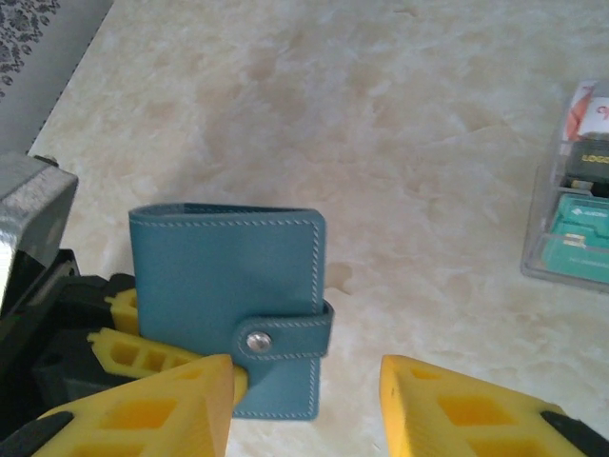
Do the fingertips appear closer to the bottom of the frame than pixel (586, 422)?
No.
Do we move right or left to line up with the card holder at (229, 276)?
Left.
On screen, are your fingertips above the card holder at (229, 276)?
No.
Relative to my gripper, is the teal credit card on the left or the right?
Right.
